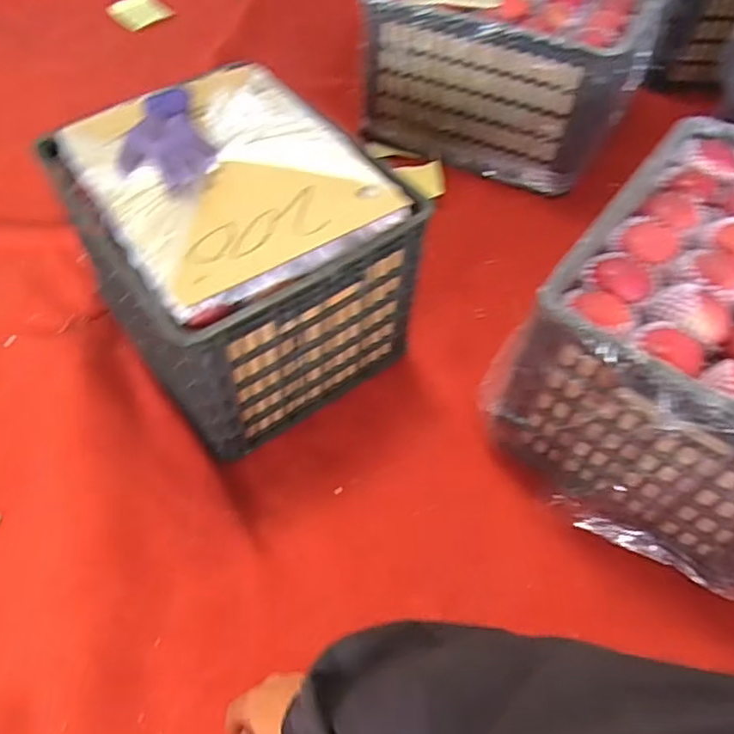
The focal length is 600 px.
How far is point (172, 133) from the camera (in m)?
0.83
